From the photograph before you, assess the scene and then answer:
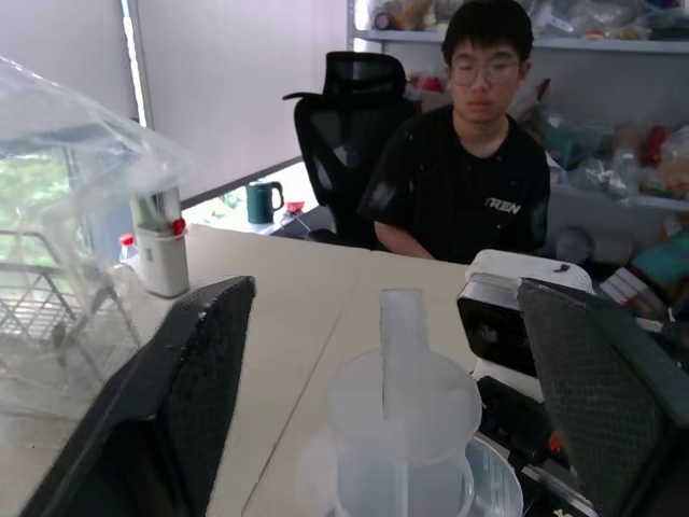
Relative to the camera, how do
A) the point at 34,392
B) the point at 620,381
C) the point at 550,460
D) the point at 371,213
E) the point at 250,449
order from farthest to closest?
the point at 371,213
the point at 250,449
the point at 34,392
the point at 550,460
the point at 620,381

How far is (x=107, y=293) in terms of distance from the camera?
1.142ft

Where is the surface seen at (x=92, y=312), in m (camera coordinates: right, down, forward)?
(-0.199, 0.041, 0.331)

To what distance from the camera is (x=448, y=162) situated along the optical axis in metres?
1.01

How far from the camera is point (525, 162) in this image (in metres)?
1.02

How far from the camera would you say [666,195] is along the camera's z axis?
1.39 metres

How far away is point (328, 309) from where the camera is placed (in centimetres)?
60.1

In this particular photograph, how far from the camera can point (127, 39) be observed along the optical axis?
0.94 metres

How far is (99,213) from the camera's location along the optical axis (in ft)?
1.10

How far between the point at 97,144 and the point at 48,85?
57mm

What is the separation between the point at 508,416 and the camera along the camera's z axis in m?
0.17

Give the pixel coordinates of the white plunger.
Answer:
(404, 350)

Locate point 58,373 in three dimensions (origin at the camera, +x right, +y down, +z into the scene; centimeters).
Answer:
(-21.7, 8.5, 31.8)

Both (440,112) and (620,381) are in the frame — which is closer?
(620,381)

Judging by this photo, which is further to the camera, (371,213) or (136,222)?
(371,213)

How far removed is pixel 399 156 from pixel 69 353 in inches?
33.77

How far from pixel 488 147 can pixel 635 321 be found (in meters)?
1.01
